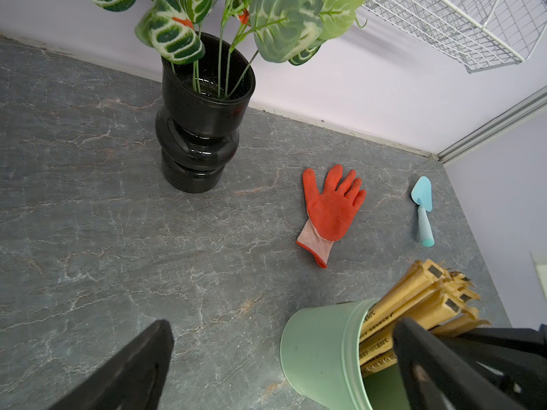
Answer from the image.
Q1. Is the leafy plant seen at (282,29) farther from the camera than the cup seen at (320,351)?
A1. no

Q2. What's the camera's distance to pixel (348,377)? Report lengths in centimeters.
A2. roughly 20.0 centimeters

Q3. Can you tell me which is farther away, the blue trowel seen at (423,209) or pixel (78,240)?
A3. the blue trowel seen at (423,209)

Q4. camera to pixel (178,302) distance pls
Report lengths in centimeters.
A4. roughly 29.7 centimeters

